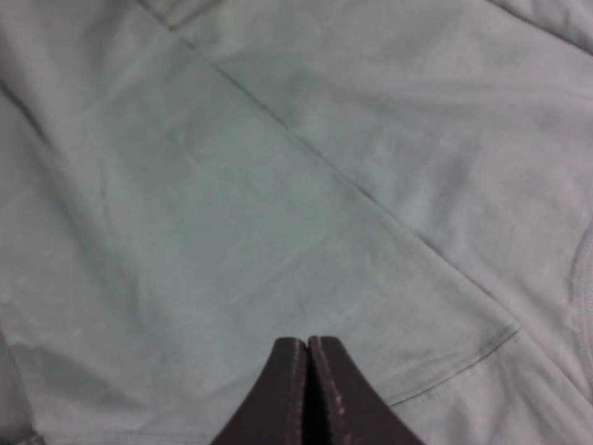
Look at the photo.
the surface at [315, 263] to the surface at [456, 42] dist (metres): 0.152
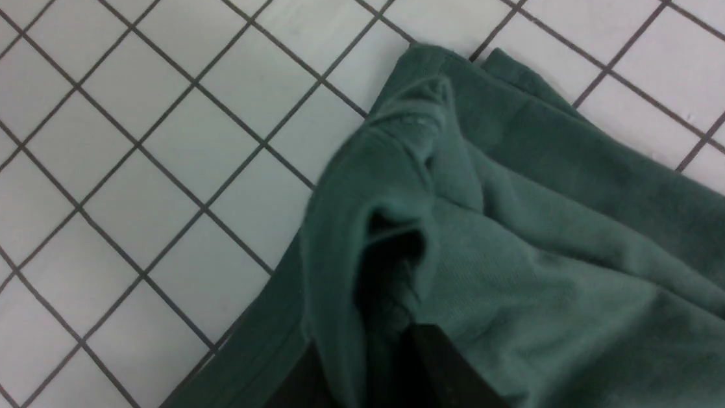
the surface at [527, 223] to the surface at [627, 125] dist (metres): 0.065
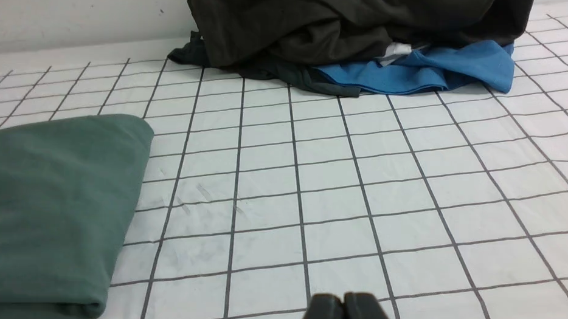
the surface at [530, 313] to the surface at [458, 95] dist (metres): 0.487
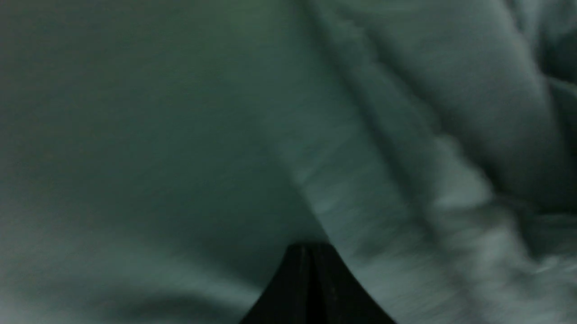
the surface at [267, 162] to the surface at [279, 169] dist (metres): 0.004
